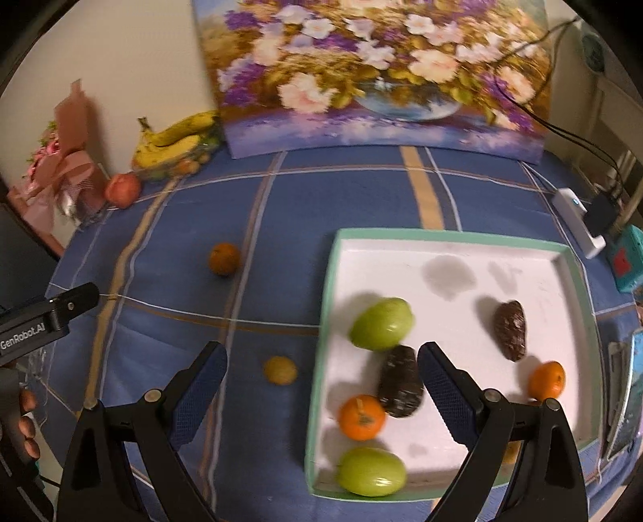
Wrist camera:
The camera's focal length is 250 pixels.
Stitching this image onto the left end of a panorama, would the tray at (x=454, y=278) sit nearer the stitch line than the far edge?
yes
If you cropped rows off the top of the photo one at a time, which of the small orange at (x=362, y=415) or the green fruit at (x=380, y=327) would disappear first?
the green fruit
